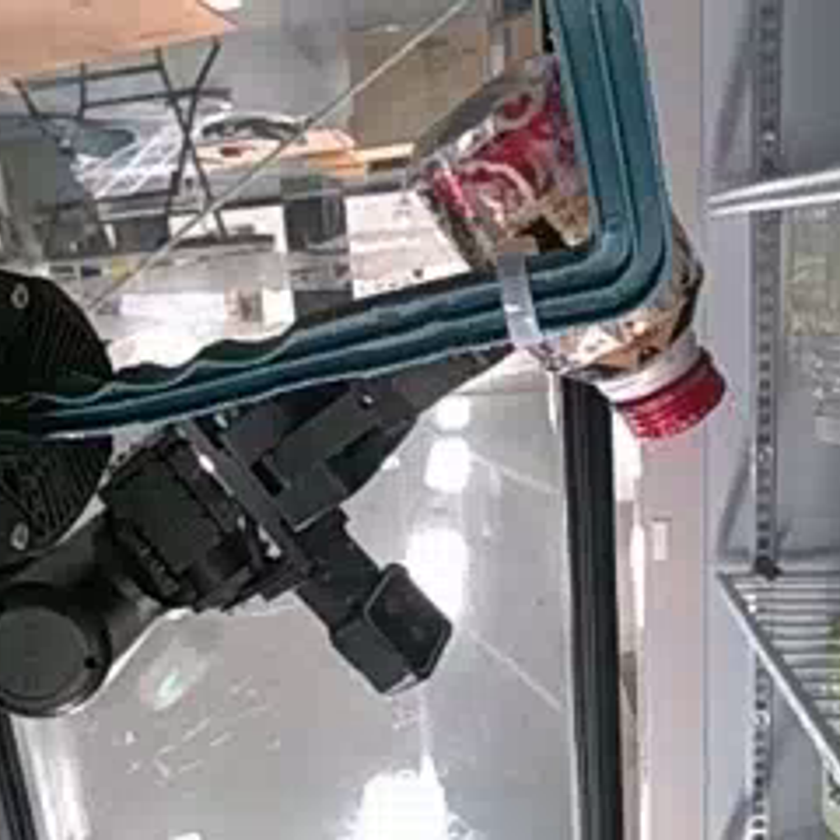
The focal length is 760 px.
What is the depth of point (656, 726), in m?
0.657
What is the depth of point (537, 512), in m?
0.665
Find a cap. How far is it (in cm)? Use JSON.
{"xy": [663, 414], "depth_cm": 26.4}
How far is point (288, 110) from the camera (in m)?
0.615
